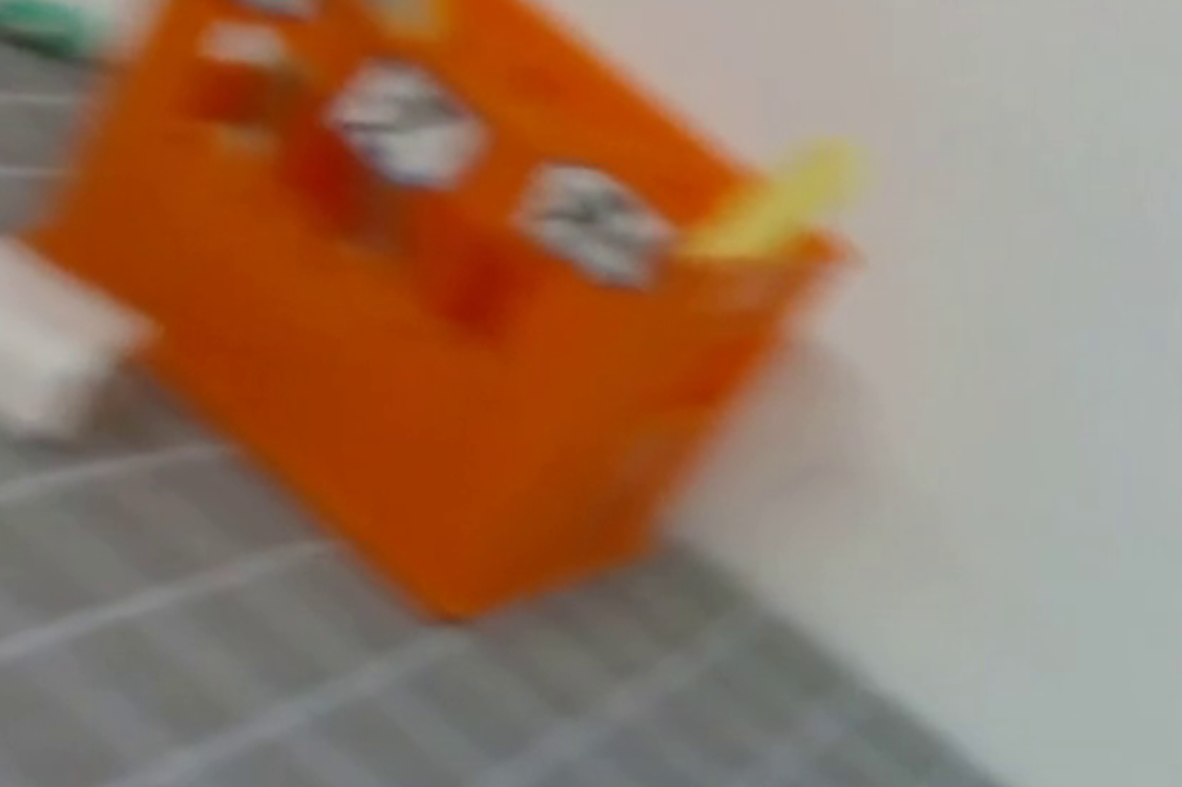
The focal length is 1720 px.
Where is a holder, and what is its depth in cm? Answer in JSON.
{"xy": [442, 324], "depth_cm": 47.9}
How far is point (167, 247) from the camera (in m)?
0.504
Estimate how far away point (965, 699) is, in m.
0.602
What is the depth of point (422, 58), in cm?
47.4
